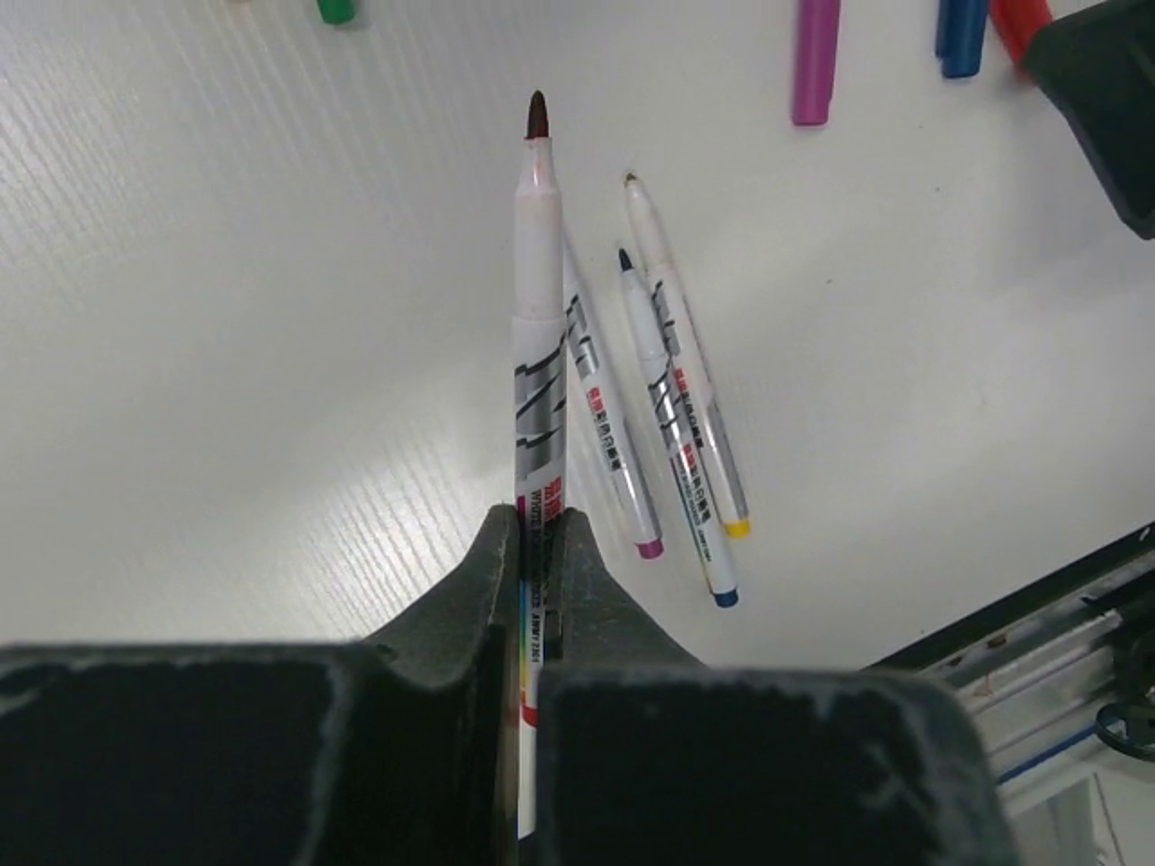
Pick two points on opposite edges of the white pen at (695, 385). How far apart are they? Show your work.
True size ≈ 12.9 cm
Edge pixels: (632, 174), (740, 536)
Apparent size = √((740 - 632)² + (536 - 174)²) = 378 px
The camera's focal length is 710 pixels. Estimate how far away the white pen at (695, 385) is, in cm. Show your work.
Distance = focal length · true size / apparent size = 710 · 12.9 / 378 = 24.2 cm
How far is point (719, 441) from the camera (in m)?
0.242
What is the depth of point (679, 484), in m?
0.246
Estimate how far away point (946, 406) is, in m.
0.272
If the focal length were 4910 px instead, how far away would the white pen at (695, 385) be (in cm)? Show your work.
Distance = focal length · true size / apparent size = 4910 · 12.9 / 378 = 167.6 cm
